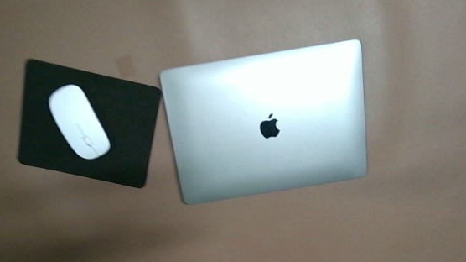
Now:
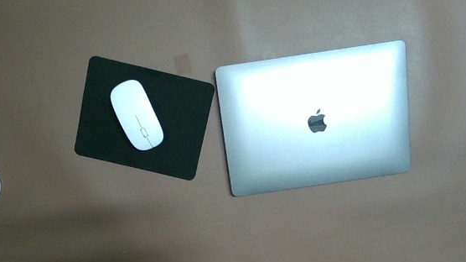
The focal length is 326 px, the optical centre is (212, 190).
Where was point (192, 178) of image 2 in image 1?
[142, 186]
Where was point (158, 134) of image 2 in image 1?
[104, 143]
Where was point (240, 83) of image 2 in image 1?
[188, 87]
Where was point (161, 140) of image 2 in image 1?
[107, 148]
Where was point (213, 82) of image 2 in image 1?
[159, 86]
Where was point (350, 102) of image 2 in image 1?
[304, 106]
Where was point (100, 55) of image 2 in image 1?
[36, 57]
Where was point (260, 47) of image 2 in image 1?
[207, 48]
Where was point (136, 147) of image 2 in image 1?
[81, 156]
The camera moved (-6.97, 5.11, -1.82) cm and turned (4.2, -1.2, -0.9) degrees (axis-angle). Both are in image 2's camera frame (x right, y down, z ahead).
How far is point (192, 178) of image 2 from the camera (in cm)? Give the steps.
Same point in image 1: (142, 186)
Lens distortion: small
With the camera's turn undone = (142, 186) rotated by (-4.2, 1.2, 0.9) degrees = (149, 209)
Disparity in x = 149 - 192 = -43 px
Pixels from centre = 149 - 212 = -63 px
Depth = (focal length · move right - pixels from centre · move ahead) / disparity = (326 · (-6.97) - (-63) · (-1.82)) / (-43) = (-2272.22 - 114.66) / (-43) = -2386.88 / (-43) = 55.5 cm
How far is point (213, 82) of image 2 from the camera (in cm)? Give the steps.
Same point in image 1: (159, 86)
Lens distortion: small
With the camera's turn undone = (159, 86) rotated by (-4.2, 1.2, 0.9) degrees = (168, 111)
Disparity in x = 168 - 213 = -45 px
Pixels from centre = 168 - 212 = -44 px
Depth = (focal length · move right - pixels from centre · move ahead) / disparity = (326 · (-6.97) - (-44) · (-1.82)) / (-45) = (-2272.22 - 80.08) / (-45) = -2352.3 / (-45) = 52.3 cm
